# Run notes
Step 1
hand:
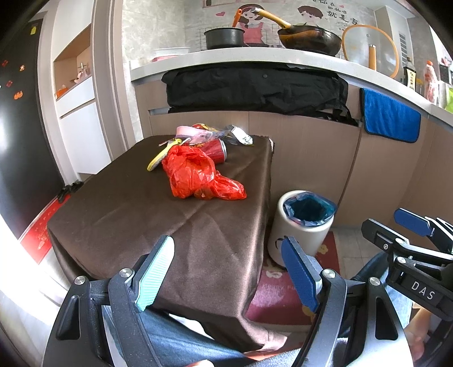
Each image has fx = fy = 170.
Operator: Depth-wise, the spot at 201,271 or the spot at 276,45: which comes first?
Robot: spot at 201,271
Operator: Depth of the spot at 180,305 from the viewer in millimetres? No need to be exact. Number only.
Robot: 172
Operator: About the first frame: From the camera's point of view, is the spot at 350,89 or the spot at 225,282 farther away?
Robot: spot at 350,89
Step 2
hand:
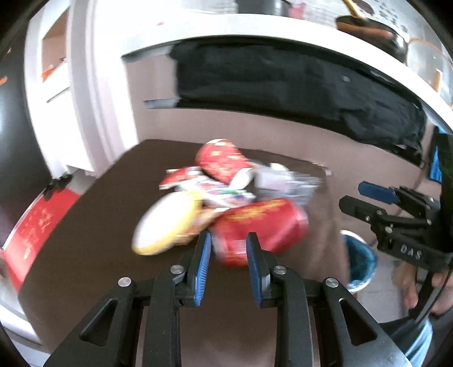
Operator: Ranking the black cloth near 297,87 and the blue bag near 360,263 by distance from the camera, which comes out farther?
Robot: blue bag
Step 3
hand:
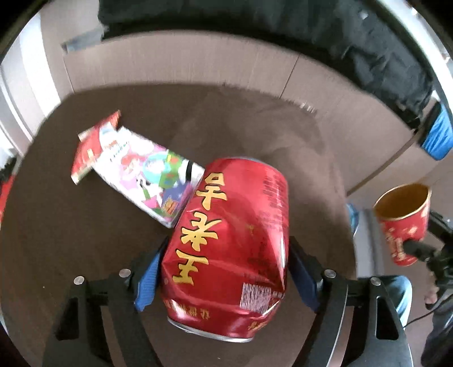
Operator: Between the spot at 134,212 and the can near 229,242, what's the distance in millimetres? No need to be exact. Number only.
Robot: 96
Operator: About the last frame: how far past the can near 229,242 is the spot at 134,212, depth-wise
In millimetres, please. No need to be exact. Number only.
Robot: 52
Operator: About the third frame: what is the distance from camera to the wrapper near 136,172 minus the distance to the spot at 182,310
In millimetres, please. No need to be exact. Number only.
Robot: 67
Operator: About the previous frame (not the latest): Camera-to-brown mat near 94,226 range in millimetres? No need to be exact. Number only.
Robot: 226
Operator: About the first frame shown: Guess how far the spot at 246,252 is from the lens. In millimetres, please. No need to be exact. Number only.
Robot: 233
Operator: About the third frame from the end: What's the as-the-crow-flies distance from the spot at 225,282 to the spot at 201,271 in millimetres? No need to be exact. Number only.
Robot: 35
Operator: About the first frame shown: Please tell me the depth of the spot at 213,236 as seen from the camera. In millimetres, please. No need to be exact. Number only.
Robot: 256
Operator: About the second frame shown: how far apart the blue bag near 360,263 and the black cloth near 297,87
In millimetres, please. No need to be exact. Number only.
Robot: 566
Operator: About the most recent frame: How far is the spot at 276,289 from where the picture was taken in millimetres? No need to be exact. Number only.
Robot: 72
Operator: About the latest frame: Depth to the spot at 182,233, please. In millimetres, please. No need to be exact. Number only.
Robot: 86
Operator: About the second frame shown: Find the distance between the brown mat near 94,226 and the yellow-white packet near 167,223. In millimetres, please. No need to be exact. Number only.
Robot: 162
